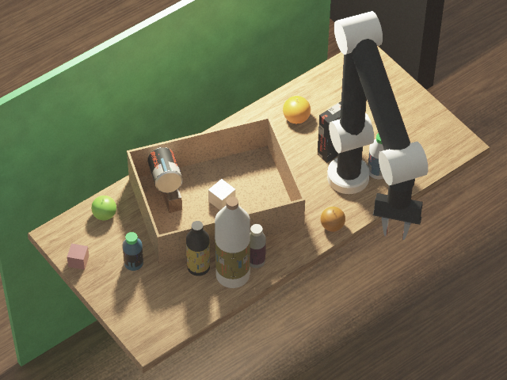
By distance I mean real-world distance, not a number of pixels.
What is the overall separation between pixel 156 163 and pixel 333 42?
180.3 centimetres

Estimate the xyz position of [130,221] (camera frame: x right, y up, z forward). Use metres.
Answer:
(-0.328, -0.083, 4.516)

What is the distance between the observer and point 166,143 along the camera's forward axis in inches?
178.34

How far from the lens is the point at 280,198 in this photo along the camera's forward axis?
4.562 metres

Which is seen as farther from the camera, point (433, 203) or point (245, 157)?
point (433, 203)

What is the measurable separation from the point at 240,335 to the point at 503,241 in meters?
0.940

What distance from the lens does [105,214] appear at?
176.27 inches

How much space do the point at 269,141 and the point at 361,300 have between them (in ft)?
3.228

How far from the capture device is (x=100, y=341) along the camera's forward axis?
209.84 inches

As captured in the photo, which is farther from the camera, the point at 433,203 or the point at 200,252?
the point at 433,203

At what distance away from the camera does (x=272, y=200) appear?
4.557m

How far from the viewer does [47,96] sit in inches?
176.00

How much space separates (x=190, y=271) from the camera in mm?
4404

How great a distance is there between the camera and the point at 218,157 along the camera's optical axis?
4.646m

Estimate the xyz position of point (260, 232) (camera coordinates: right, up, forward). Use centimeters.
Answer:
(1.7, -10.8, 432.1)

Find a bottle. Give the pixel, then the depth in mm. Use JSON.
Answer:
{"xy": [232, 245], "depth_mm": 4235}

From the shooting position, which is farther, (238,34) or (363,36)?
(238,34)

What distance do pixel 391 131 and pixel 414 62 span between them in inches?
71.00
